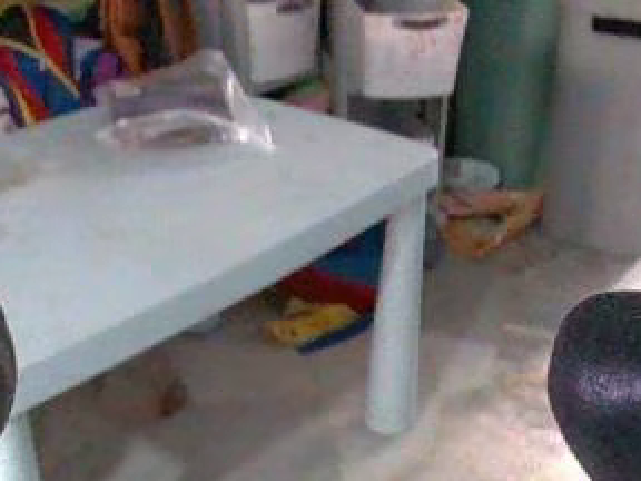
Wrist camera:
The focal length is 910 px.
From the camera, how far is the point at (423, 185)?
114.0 cm
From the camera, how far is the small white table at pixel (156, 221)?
96.6 cm
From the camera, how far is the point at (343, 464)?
126.5 cm
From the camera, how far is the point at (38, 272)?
86.2 cm
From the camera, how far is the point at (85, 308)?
81.1 cm
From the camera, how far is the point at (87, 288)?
84.1 cm
